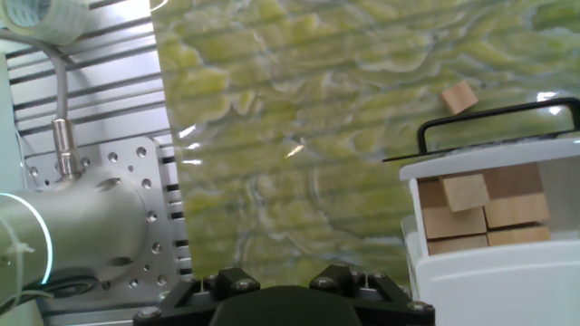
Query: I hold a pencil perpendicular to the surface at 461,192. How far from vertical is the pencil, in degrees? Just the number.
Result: 2
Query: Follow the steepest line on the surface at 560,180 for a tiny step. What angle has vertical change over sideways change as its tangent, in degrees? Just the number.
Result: 44
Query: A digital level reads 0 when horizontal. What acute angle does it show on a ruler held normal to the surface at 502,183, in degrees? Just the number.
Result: 89
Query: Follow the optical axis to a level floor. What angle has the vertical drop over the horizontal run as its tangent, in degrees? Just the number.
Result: 78
